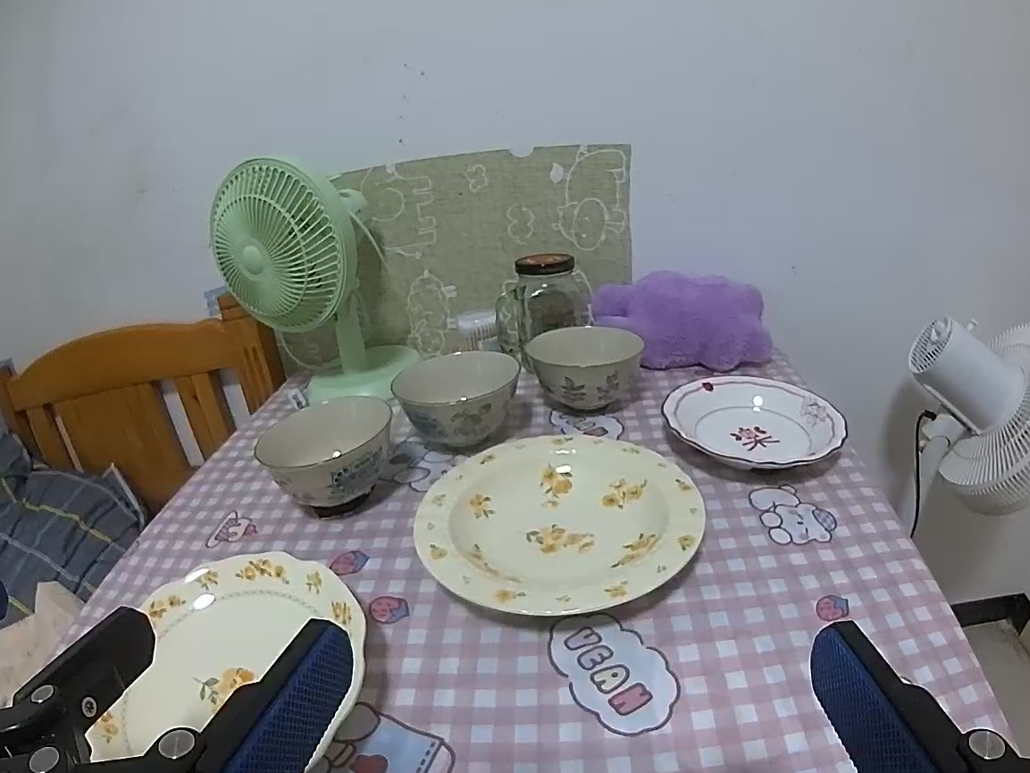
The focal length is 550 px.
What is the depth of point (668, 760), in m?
0.252
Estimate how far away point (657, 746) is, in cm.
26.0
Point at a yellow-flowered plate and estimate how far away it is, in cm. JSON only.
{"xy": [560, 522], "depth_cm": 41.6}
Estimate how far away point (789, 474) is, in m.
0.467
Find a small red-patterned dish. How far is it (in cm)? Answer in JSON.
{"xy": [754, 424], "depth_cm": 53.2}
